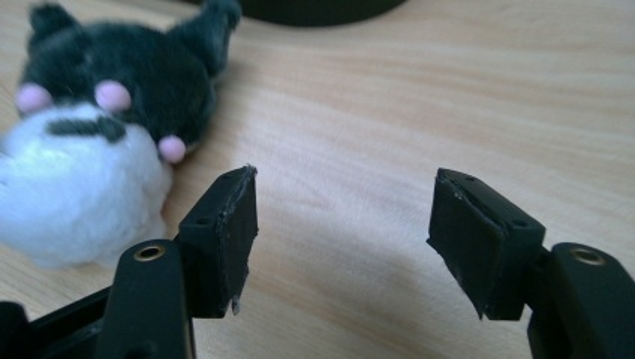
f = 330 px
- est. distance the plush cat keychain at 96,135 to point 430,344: 12.8 centimetres
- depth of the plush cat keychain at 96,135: 10.1 centimetres
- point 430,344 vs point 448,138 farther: point 448,138
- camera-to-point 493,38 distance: 17.7 centimetres
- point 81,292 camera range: 12.5 centimetres
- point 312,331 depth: 11.3 centimetres
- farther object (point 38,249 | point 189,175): point 189,175
